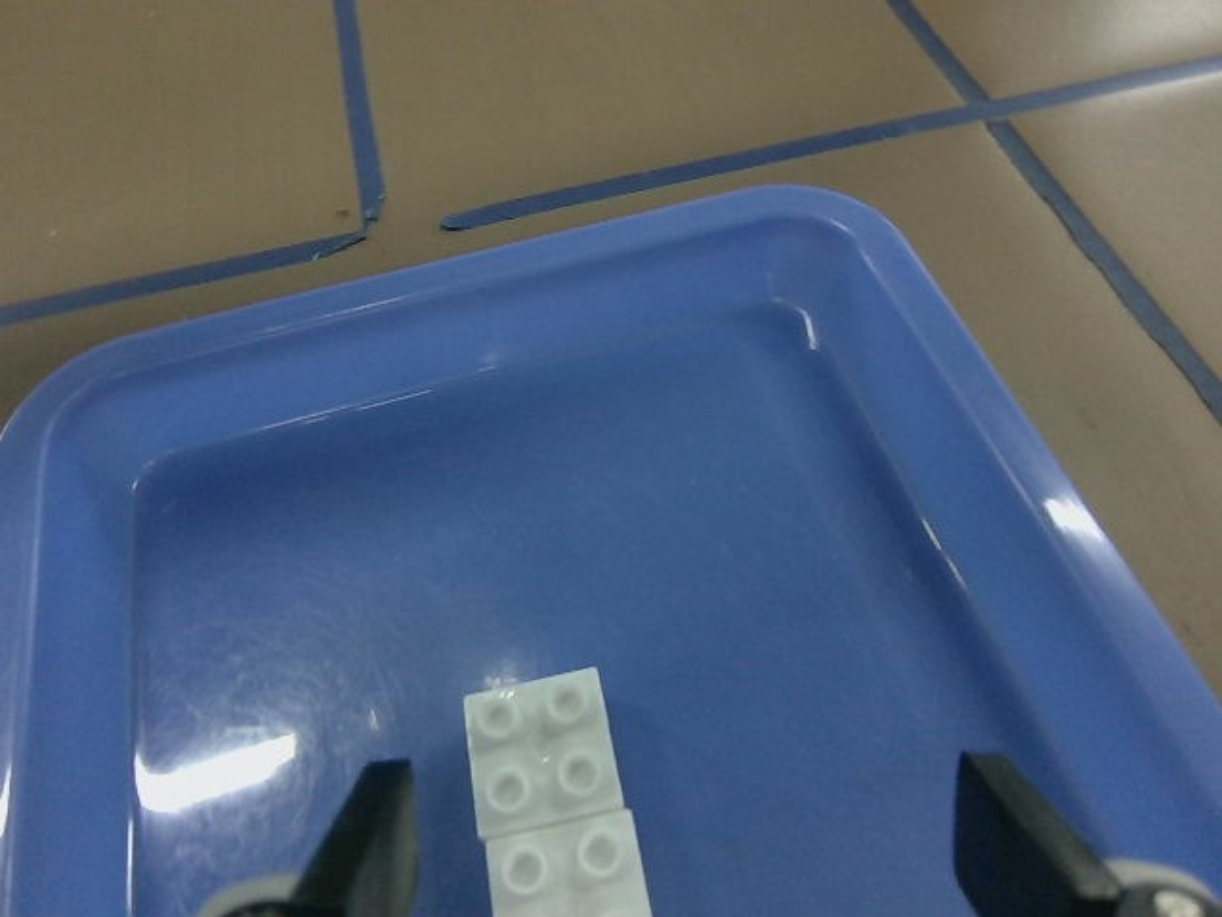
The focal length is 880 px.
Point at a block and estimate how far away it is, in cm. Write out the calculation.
Position in the image: (541, 753)
Endpoints: (470, 768), (610, 738)
Span in the image = √((610 − 470)² + (768 − 738)²) = 143 px
Physical span ≈ 3.2 cm
Distance from the camera = focal length × physical span / span in the image = 880 × 3.2 / 143 = 19.7 cm
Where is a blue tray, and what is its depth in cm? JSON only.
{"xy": [697, 449], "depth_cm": 26.3}
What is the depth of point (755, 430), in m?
0.265
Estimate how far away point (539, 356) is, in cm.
28.3
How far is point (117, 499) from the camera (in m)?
0.259
